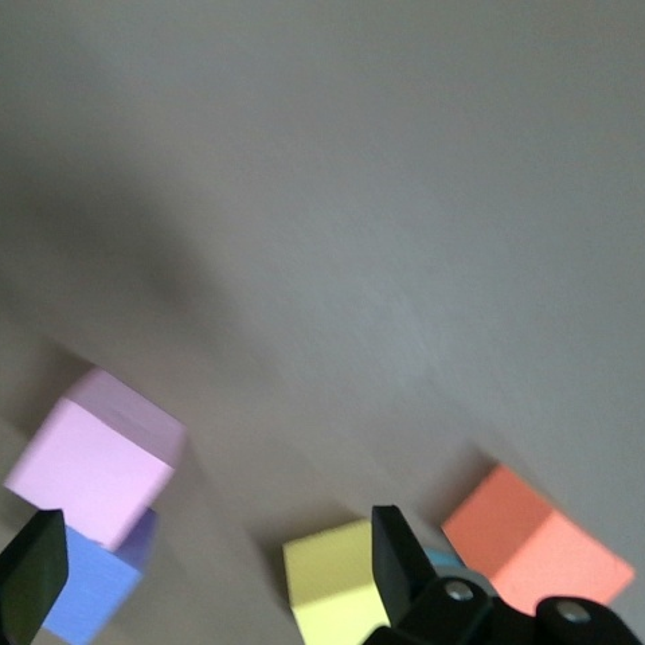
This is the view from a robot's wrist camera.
Q1. Hit the blue block @ 104,577 sideways toward the farthest side edge of the frame. Which way is that, right or left?
A1. right

Q2. Which side of the end pink block @ 106,449, left or right in the camera view, faces away from the orange block @ 507,531?
A2. left

Q3. If the camera were centred on the orange block @ 507,531 and should pan to centre the end pink block @ 106,449, which pan direction would be an error, right or left?
A3. right

Q4. To grab the blue block @ 104,577, should the gripper head right or left in the camera's view?
A4. left

